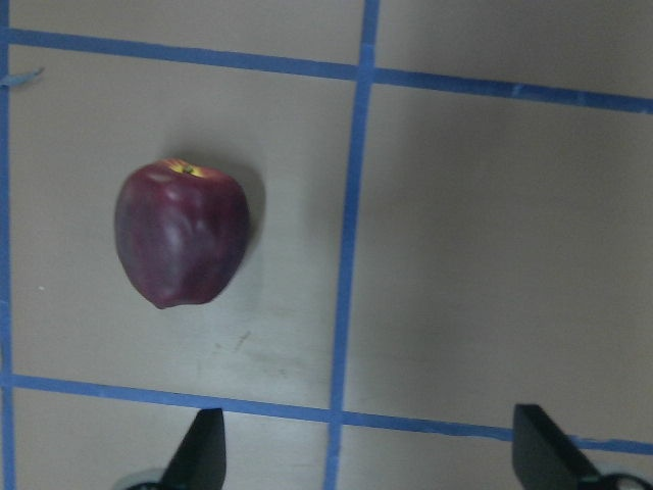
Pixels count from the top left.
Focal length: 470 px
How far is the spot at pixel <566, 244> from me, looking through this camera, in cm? Looks like 32.4 centimeters.
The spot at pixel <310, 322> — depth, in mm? Around 335 millimeters.
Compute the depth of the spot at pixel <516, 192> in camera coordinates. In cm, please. Close to 31.9 centimeters.
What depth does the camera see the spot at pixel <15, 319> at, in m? Looks like 0.336 meters.
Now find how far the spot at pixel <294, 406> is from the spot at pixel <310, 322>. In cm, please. The distance is about 6.5 centimeters.
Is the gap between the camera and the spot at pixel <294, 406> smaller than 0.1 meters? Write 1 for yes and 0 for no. 0
